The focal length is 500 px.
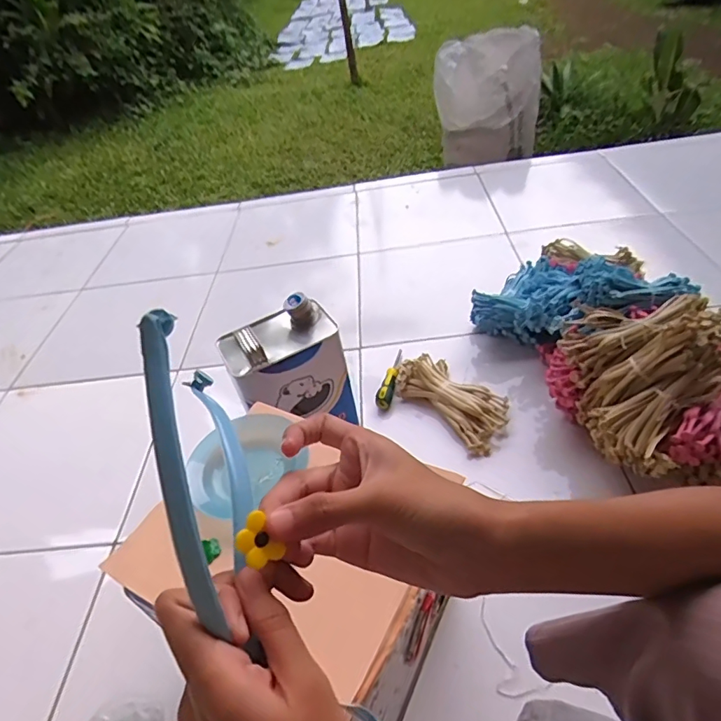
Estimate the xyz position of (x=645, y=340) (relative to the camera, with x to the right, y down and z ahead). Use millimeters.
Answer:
(403, -28, 701)

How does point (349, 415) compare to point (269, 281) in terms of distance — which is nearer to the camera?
point (349, 415)

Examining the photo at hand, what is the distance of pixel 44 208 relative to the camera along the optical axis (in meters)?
2.256

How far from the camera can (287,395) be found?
2.372 ft

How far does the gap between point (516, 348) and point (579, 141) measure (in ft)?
4.864

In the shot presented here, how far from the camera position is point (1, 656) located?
26.93 inches

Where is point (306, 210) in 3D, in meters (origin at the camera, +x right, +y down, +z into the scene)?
(-0.172, -0.477, 1.574)

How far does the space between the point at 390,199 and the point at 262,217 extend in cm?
40.4

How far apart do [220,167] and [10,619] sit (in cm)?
212.6

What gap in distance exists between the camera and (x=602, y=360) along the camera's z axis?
71.6cm

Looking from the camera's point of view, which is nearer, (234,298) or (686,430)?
(686,430)

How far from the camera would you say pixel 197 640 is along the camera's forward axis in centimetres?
19.1

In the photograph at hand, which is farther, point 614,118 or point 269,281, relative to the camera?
point 614,118

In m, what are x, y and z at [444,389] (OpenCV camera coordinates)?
(0.144, 0.050, 0.855)

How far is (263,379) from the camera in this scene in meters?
0.690

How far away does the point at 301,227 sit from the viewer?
162.2cm

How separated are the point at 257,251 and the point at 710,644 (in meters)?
1.617

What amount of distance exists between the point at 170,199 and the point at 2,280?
0.990 m

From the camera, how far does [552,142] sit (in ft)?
6.594

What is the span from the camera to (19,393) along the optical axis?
3.452ft

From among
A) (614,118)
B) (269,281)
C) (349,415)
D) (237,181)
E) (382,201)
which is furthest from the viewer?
(237,181)

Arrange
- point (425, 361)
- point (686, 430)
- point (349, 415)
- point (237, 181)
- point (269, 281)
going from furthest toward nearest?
point (237, 181)
point (269, 281)
point (425, 361)
point (349, 415)
point (686, 430)

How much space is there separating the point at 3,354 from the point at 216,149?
73.44 inches
